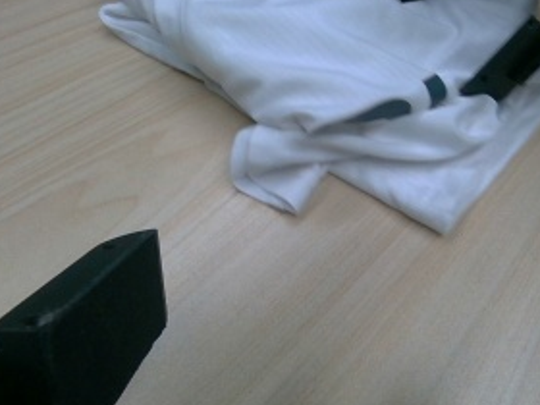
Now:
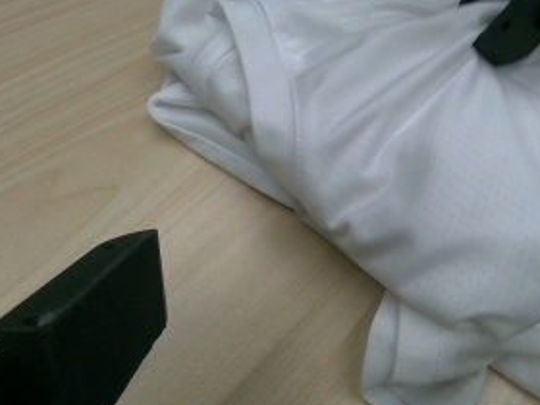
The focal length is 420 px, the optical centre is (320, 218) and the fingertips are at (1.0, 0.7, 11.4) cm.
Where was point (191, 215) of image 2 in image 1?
[207, 222]
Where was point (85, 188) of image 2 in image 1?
[110, 198]
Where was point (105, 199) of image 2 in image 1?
[128, 208]
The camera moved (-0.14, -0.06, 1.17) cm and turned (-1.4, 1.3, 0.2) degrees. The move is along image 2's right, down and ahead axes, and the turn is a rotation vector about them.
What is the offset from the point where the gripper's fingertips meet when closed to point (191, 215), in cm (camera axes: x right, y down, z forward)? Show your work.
Same point in image 1: (207, 222)
Lens distortion: small
With the camera's turn undone = (207, 222) rotated by (1.4, -1.3, -0.2) degrees = (197, 212)
Disparity in x = 197 - 191 = 6 px, too small to triangulate
Depth by eye ≈ 15.8 cm
Right of the camera = (x - centre x) × depth / focal length = (191 - 320) × 15.8 / 420 = -4.9 cm
Down from the camera = (y - centre y) × depth / focal length = (215 - 218) × 15.8 / 420 = -0.1 cm
From the fingertips = (right, down, depth) - fingertips = (-4.9, -0.1, 15.8) - (1.0, 0.7, 11.4) = (-5.9, -0.8, 4.4) cm
Between the fingers? no
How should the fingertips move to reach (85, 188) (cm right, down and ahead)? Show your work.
Same point in image 1: (110, 198)
Lens distortion: small
With the camera's turn undone = (110, 198) rotated by (1.4, -1.3, -0.2) degrees = (98, 188)
Disparity in x = 98 - 85 = 13 px
Pixels from centre = 98 - 320 = -222 px
Depth = (focal length × move right - pixels from centre × move ahead) / disparity = (420 × (-0.14) - (-222) × 1.17) / 13 = (-58.8 - (-259.74)) / 13 = 200.94 / 13 = 15.5 cm
Right of the camera = (x - centre x) × depth / focal length = (85 - 320) × 15.5 / 420 = -8.7 cm
Down from the camera = (y - centre y) × depth / focal length = (188 - 218) × 15.5 / 420 = -1.1 cm
From the fingertips = (right, down, depth) - fingertips = (-8.7, -1.1, 15.5) - (1.0, 0.7, 11.4) = (-9.7, -1.8, 4.1) cm
Between the fingers? no
